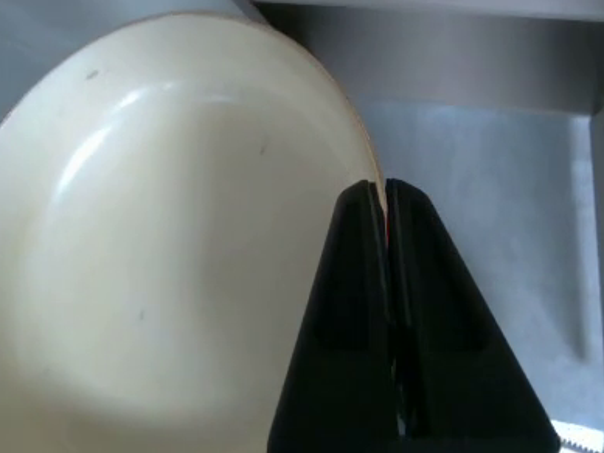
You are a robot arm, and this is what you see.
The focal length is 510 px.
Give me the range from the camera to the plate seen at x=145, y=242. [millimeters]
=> 174 mm
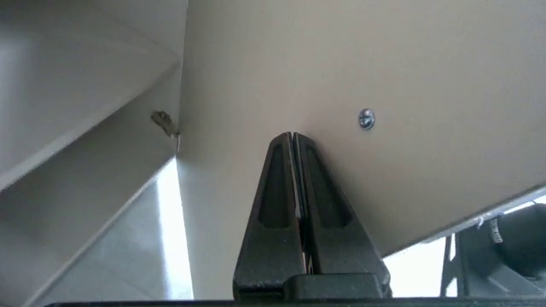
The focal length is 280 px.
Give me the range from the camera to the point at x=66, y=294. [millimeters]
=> 566 mm
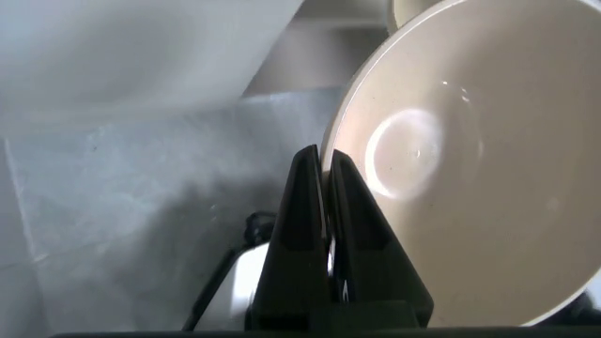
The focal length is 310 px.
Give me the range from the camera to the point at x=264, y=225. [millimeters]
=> 558 mm
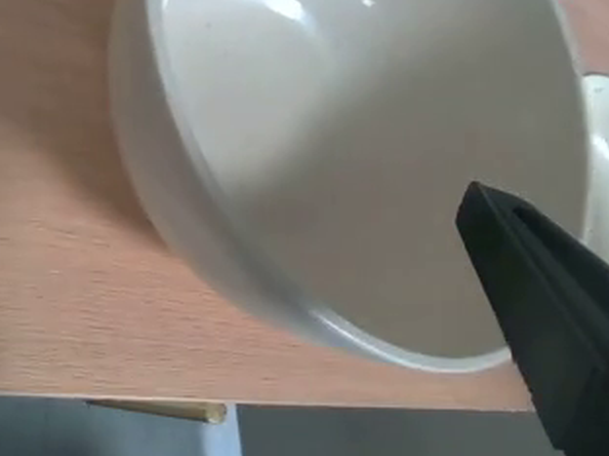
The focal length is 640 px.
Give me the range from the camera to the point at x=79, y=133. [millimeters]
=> 150 mm
